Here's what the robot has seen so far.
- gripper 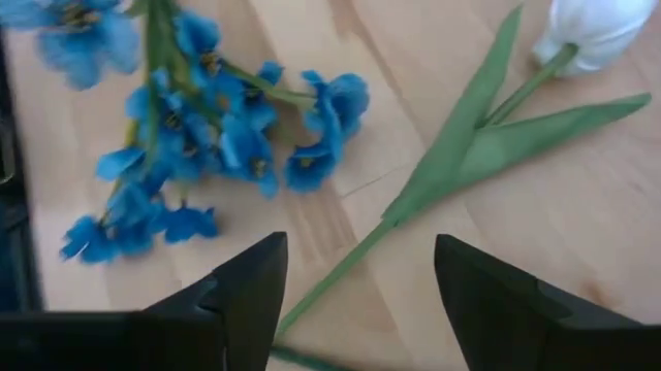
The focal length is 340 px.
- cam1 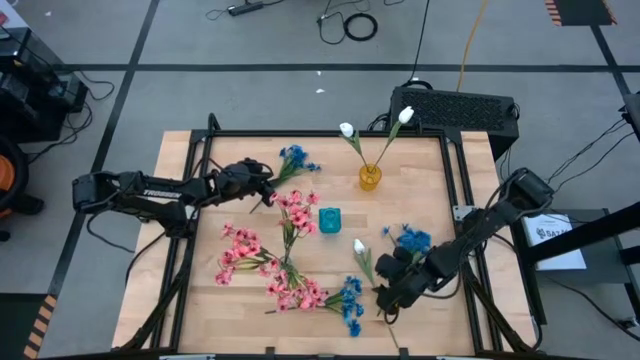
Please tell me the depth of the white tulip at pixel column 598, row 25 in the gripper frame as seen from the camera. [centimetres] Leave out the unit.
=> 11.4
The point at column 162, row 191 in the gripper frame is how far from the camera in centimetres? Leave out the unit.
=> 18.2
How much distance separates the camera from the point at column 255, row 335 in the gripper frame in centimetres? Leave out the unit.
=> 7.4
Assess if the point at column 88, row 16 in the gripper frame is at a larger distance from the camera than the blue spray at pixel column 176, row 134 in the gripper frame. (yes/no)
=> No.
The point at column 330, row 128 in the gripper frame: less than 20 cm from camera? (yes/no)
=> Yes.
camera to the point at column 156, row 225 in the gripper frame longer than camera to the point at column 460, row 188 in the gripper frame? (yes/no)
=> Yes.
